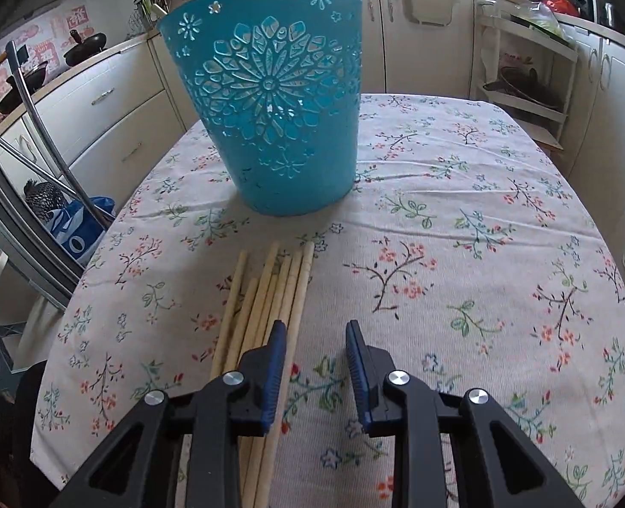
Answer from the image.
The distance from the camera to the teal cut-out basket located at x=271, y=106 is 12.3 centimeters.
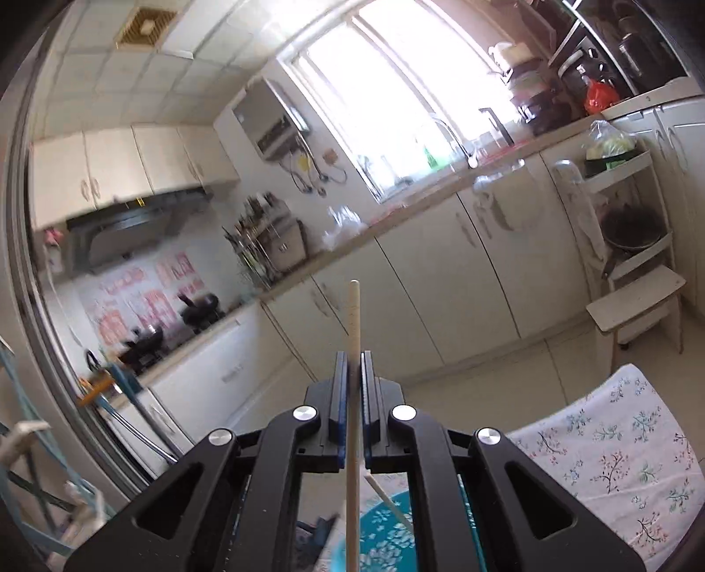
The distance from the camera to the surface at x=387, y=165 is 148.1 centimeters.
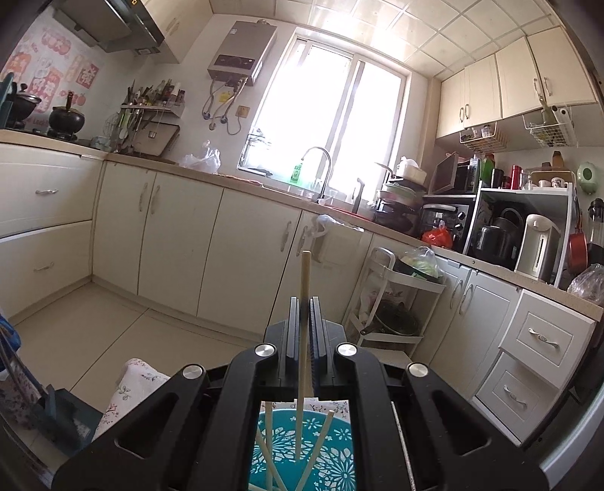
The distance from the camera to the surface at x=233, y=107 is 140.3 centimeters.
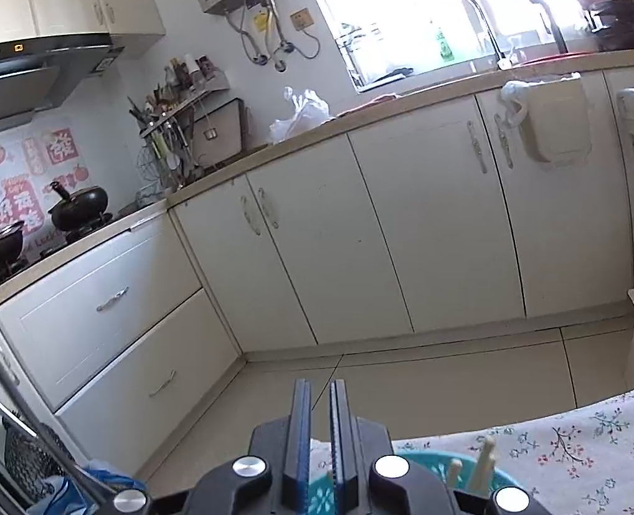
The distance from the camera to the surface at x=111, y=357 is 105.4 centimeters.
